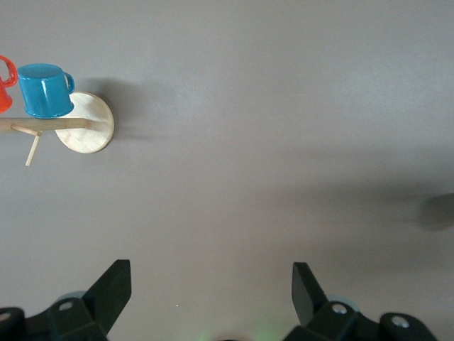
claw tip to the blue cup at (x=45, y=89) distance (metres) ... 0.45
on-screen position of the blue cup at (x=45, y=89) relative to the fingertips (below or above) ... above
